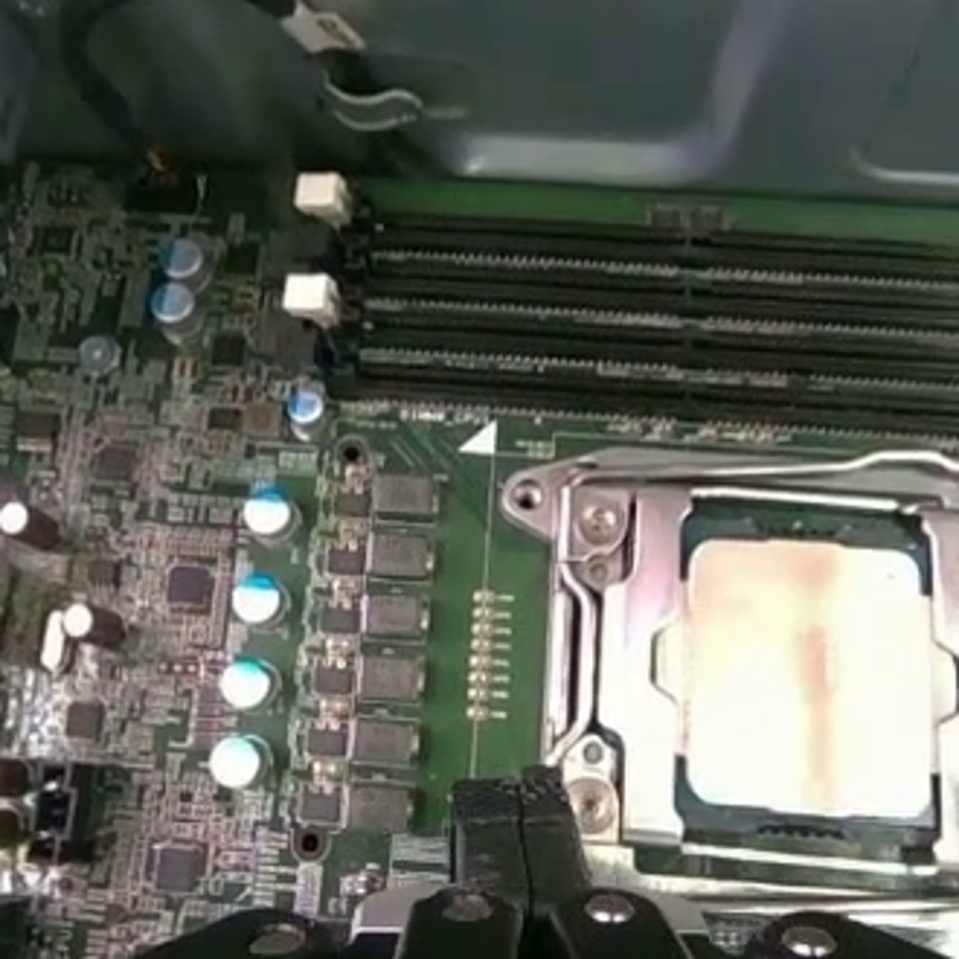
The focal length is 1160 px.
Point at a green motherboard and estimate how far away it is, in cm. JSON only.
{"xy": [106, 510], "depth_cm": 20.7}
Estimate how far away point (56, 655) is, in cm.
19.7
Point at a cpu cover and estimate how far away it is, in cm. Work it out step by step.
Location: (605, 611)
Edges: (812, 868), (815, 467)
Size in the image = sqrt((815 - 812)^2 + (868 - 467)^2) = 401 px
Physical size: about 6.6 cm
Distance = focal length * physical size / size in the image = 1160 * 6.6 / 401 = 19.1 cm
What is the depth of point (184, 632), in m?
0.20
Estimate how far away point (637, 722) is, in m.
0.19
